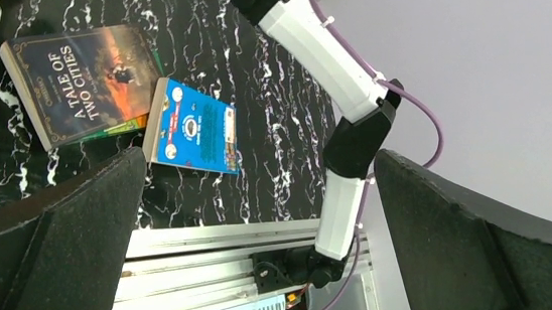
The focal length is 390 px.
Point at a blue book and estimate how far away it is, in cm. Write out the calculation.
Location: (191, 125)
Edge pixels: (189, 167), (200, 93)
Apparent span = √((200 - 189)² + (167 - 93)²) = 75 px
Physical span ≈ 12.7 cm
Depth = focal length · physical span / apparent span = 390 · 12.7 / 75 = 66.0 cm
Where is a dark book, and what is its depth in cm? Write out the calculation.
Location: (84, 83)
Edge pixels: (21, 99), (151, 50)
Apparent span = √((151 - 21)² + (99 - 50)²) = 139 px
Physical span ≈ 20.9 cm
Depth = focal length · physical span / apparent span = 390 · 20.9 / 139 = 58.6 cm
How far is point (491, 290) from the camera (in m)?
0.07
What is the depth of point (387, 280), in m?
0.95
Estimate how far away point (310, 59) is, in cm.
49.6
